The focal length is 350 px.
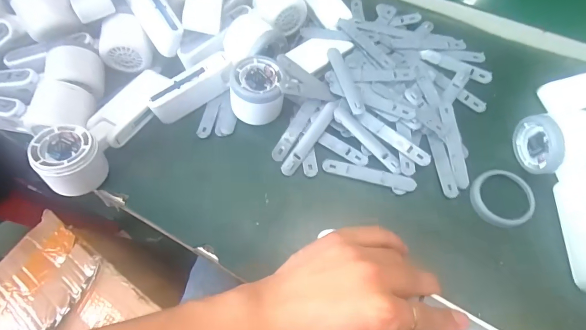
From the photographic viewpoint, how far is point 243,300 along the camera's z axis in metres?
0.245

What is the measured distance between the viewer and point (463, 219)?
0.346m

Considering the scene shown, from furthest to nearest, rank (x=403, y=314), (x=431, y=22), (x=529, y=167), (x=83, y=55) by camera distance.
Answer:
(x=431, y=22)
(x=83, y=55)
(x=529, y=167)
(x=403, y=314)

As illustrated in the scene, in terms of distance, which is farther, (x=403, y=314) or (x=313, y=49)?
(x=313, y=49)

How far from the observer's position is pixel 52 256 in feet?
1.844

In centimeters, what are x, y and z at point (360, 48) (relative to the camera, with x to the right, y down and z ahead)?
(8.0, -13.9, 41.9)

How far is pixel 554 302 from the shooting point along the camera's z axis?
0.313 m

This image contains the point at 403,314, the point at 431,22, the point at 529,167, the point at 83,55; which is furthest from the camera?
the point at 431,22

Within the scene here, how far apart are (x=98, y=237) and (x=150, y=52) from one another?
34.5cm

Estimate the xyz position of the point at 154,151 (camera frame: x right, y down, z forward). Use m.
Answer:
(-0.153, -0.015, 0.388)

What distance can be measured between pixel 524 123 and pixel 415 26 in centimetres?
18.0

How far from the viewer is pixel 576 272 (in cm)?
31.7

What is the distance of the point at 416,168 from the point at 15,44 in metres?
0.474

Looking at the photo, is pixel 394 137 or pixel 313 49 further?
pixel 313 49

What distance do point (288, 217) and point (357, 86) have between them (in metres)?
0.162

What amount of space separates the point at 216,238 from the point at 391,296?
18.4 cm

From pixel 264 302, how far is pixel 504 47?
411 mm

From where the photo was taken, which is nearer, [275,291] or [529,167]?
[275,291]

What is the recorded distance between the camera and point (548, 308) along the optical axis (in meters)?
0.312

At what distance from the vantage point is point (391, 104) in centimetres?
37.9

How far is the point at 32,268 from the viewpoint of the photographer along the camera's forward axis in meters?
0.564

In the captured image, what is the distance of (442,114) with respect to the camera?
15.09 inches

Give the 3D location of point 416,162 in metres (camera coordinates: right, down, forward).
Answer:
(0.128, -0.002, 0.363)
